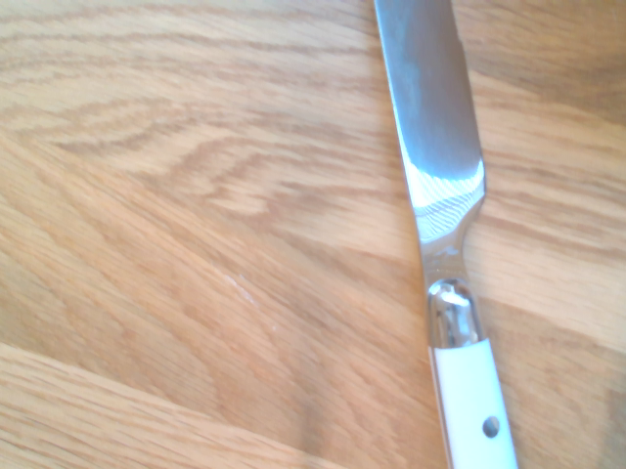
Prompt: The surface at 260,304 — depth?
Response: Roughly 160mm.

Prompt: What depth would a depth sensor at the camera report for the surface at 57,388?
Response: 165mm.

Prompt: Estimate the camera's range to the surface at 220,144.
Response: Somewhere near 155mm.

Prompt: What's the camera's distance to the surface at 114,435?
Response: It's 165mm away.

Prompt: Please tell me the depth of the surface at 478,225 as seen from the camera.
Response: 154mm from the camera.

